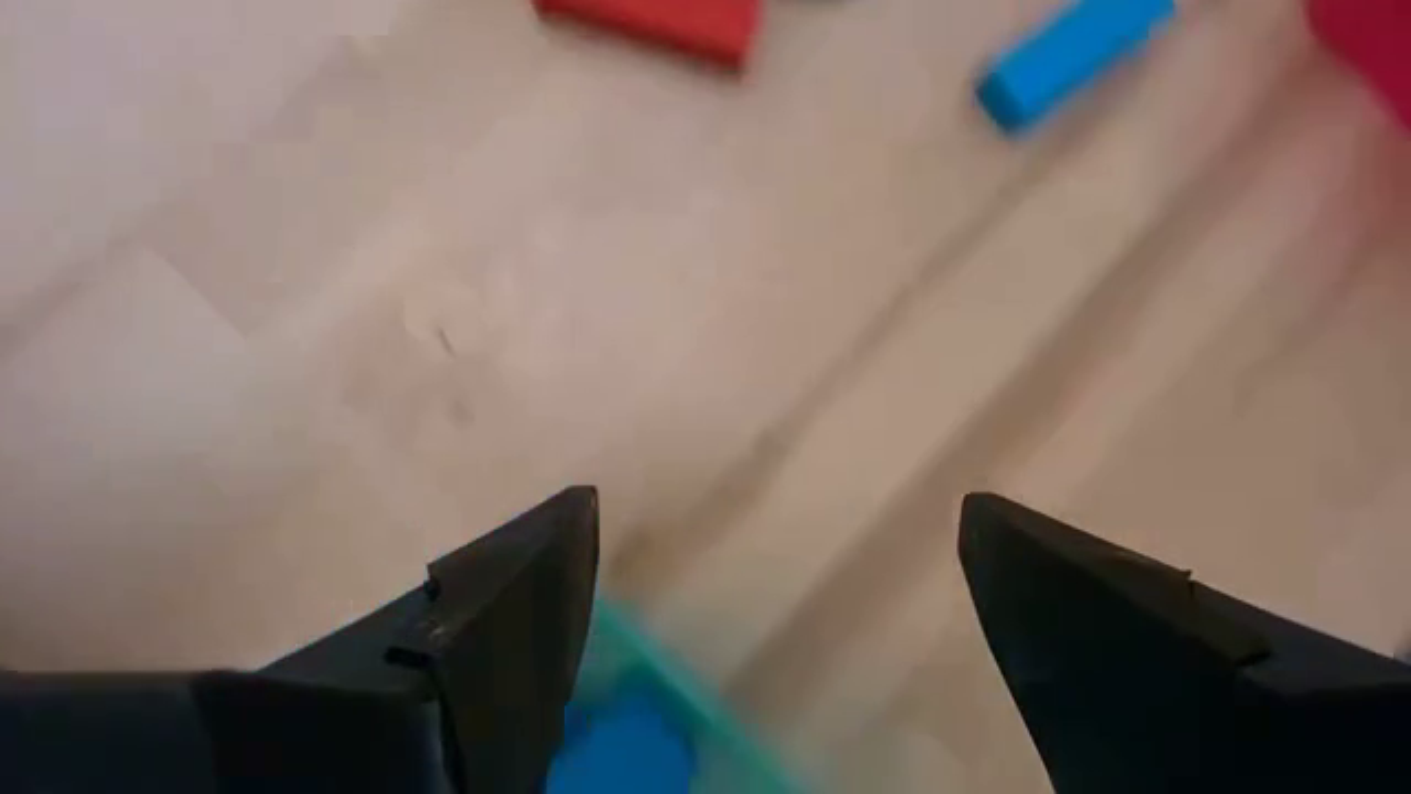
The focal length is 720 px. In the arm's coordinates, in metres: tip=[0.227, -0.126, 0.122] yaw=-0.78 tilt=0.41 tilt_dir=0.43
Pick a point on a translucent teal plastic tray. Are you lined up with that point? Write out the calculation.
Translucent teal plastic tray: at (640, 653)
Going straight down, the gripper lands at: (683, 474)
Offset right in the image: about -0.014 m
Offset up in the image: about -0.059 m
Image right, in the arm's axes = (cos(yaw), sin(yaw)) = (cos(-0.78), sin(-0.78)) = (0.711, -0.703)
Image up, in the arm's axes = (-sin(yaw), cos(yaw)) = (0.703, 0.711)
Move = offset right * image right + offset up * image up = -0.014 * (0.711, -0.703) + (-0.059) * (0.703, 0.711) = (-0.051, -0.032) m
Target = tip + move = (0.227, -0.126) + (-0.051, -0.032) = (0.176, -0.158) m
Length of the move = sqrt((-0.051)^2 + (-0.032)^2) = 0.060 m
Lined up (within 0.02 m)? 0.060 >= 0.02, so no
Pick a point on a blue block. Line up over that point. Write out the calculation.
Blue block: at (1094, 34)
Going straight down, the gripper lands at: (683, 474)
Offset right in the image: about 0.148 m
Offset up in the image: about 0.156 m
Image right, in the arm's axes = (cos(yaw), sin(yaw)) = (cos(-0.78), sin(-0.78)) = (0.711, -0.703)
Image up, in the arm's axes = (-sin(yaw), cos(yaw)) = (0.703, 0.711)
Move = offset right * image right + offset up * image up = 0.148 * (0.711, -0.703) + 0.156 * (0.703, 0.711) = (0.215, 0.007) m
Target = tip + move = (0.227, -0.126) + (0.215, 0.007) = (0.442, -0.119) m
Length of the move = sqrt(0.215^2 + 0.007^2) = 0.215 m
Lined up before the move (within 0.02 m)? 0.215 >= 0.02, so no
